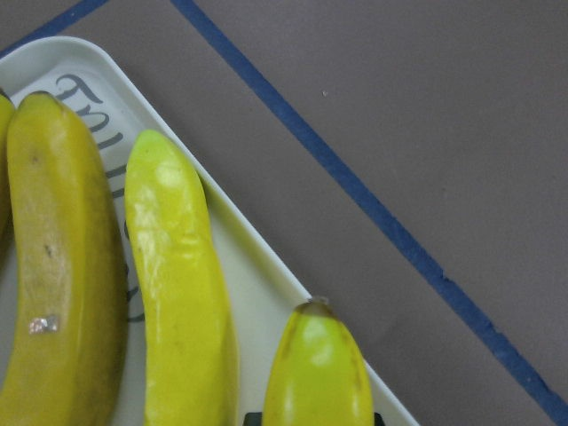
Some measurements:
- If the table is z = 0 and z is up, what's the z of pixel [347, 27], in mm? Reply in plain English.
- It's 0 millimetres up.
